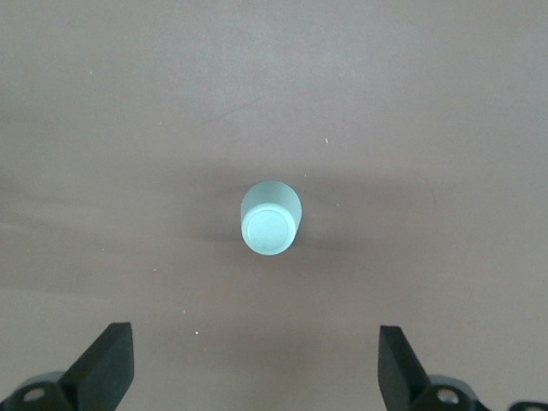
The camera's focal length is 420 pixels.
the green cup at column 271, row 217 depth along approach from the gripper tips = 0.27m
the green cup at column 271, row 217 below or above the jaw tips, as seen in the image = above
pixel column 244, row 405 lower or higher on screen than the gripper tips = lower
